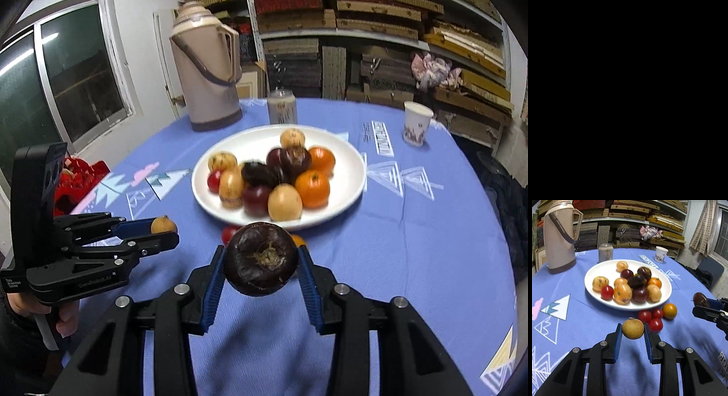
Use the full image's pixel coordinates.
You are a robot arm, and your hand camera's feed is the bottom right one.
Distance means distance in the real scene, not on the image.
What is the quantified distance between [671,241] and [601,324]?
5.426ft

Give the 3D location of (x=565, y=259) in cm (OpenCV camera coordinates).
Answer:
(-28.6, -17.3, 30.9)

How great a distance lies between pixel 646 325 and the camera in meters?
0.111

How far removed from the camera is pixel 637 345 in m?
0.159

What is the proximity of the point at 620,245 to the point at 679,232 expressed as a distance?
1.111 m

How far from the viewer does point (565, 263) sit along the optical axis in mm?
319

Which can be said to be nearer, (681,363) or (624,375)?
(681,363)

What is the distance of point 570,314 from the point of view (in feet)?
0.610

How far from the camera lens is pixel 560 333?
0.480ft

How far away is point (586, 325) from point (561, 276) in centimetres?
27.7

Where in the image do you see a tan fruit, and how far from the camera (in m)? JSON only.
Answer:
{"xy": [632, 328], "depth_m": 0.104}

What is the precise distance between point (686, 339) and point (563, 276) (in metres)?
0.462

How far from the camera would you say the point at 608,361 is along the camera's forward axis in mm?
62

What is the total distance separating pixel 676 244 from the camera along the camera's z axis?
127.1cm

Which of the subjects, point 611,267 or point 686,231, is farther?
point 686,231

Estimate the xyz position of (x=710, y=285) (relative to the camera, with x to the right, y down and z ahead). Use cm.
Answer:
(94.7, -17.0, 79.0)

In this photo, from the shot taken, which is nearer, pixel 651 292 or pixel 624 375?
pixel 624 375

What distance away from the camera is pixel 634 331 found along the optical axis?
0.338 feet
